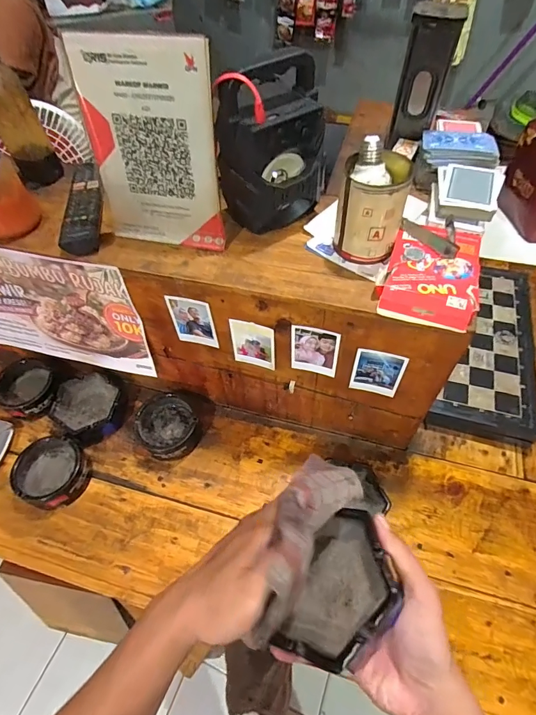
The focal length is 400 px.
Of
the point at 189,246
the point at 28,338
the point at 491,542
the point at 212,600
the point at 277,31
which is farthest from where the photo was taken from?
the point at 277,31

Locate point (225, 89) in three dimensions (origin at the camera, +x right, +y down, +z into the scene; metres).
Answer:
(-0.043, -0.269, 0.405)

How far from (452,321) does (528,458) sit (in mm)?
376

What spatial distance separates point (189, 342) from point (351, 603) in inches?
15.03

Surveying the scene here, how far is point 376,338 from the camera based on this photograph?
465mm

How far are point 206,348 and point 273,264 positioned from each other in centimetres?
17.1

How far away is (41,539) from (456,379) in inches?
27.52

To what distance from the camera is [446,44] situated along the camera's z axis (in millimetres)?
496

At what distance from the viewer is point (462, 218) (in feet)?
1.585

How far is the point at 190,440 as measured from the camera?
672 millimetres

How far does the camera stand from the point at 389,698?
29.9 cm

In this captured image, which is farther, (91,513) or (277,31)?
(277,31)

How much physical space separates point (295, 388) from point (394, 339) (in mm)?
194

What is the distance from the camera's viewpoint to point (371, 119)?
695mm

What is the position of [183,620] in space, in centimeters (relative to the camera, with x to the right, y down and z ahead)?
(-6.3, 19.5, 29.9)

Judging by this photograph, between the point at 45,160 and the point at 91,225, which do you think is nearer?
the point at 91,225

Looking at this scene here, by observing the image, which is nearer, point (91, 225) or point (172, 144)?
point (172, 144)

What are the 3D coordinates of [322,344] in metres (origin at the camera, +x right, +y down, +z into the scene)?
(0.067, -0.016, 0.500)

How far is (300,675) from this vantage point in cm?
119.5

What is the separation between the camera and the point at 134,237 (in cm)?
51.9

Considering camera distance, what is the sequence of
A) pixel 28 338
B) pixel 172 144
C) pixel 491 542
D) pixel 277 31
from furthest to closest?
pixel 277 31 > pixel 28 338 > pixel 491 542 > pixel 172 144

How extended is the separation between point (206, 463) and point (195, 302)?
0.283 meters

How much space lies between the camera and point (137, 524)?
1.982ft
